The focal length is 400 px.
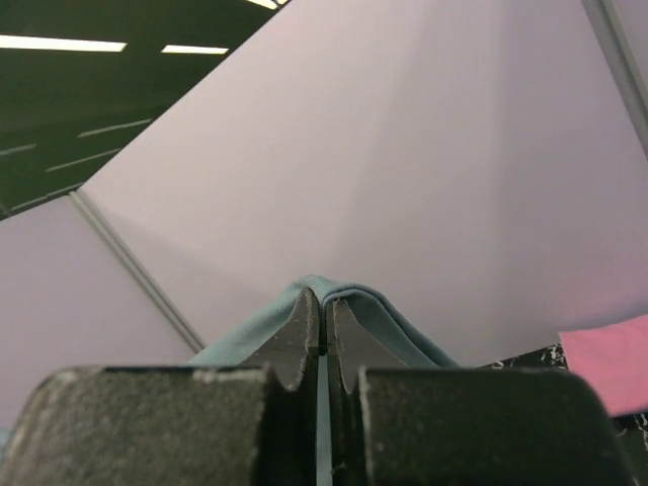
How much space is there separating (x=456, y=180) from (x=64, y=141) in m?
3.631

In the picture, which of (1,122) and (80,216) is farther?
(1,122)

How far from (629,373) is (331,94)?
76.3 cm

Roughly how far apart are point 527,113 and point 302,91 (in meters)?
0.434

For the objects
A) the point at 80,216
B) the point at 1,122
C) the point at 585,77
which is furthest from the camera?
the point at 1,122

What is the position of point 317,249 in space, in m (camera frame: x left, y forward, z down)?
(0.026, 0.960, 0.005)

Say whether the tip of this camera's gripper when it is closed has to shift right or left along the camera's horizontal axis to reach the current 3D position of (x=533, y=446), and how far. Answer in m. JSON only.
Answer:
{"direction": "right", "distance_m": 0.018}

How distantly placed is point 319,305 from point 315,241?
2.706ft

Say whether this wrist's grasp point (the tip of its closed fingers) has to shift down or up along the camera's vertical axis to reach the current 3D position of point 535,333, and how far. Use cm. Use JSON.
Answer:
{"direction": "down", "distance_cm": 18.1}

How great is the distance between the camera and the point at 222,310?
3.689 feet

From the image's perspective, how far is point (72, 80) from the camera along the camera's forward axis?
2.992m

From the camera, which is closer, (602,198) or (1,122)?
(602,198)

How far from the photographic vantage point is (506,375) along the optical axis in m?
0.034

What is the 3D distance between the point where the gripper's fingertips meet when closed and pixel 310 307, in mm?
26

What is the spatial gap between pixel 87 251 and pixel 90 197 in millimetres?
151

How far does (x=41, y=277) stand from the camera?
3.071ft

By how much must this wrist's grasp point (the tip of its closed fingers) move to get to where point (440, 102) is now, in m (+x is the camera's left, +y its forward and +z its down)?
(-0.217, 0.603, -0.295)

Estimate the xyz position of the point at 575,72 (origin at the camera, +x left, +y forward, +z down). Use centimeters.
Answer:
(-42.6, 67.5, -30.1)

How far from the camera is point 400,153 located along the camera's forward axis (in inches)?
31.98

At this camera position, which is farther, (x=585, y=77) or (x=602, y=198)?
(x=602, y=198)

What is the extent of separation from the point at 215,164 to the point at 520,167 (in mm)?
664

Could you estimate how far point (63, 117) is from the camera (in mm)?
3167

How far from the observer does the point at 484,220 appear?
0.827 metres

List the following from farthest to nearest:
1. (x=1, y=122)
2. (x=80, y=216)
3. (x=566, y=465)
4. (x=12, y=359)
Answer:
(x=1, y=122), (x=80, y=216), (x=12, y=359), (x=566, y=465)

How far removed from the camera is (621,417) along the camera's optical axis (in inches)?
26.83

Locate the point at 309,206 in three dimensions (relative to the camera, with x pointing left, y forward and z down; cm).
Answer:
(4.3, 91.7, -9.5)

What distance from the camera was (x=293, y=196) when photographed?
918 millimetres
